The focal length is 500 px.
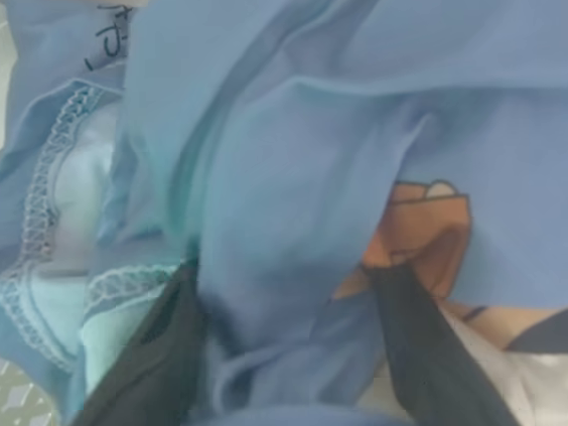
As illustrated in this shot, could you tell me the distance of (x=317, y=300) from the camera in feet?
0.316

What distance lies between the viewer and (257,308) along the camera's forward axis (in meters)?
0.095

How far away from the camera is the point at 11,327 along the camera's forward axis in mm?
129

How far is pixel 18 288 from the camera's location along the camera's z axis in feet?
0.416

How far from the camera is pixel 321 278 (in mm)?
95

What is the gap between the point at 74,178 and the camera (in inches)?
5.18

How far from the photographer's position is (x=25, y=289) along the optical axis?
0.127 meters

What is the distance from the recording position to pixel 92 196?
0.129m
